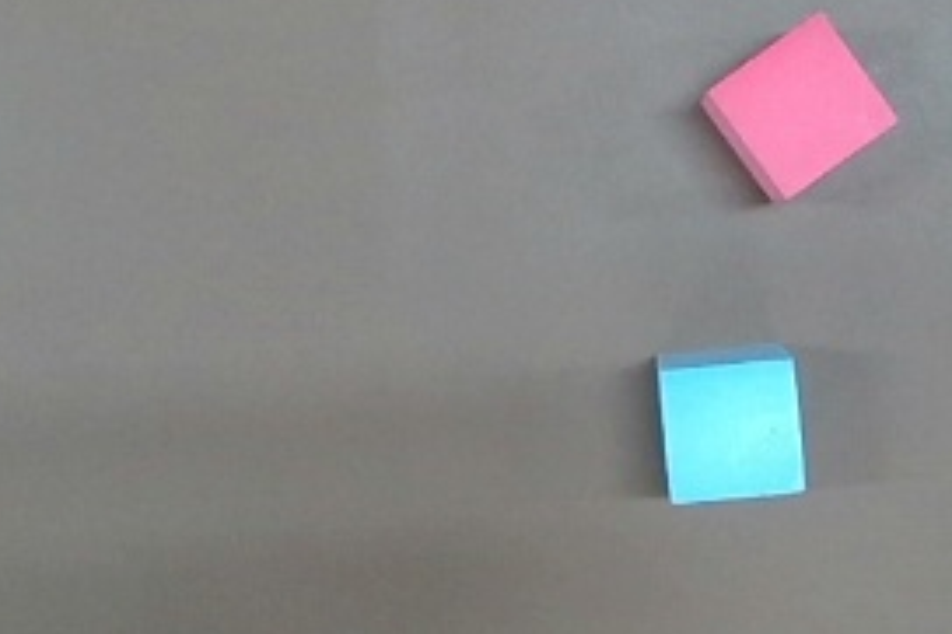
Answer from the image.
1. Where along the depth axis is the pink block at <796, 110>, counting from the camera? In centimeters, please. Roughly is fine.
About 58 centimeters
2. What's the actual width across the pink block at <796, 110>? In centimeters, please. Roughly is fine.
About 6 centimeters
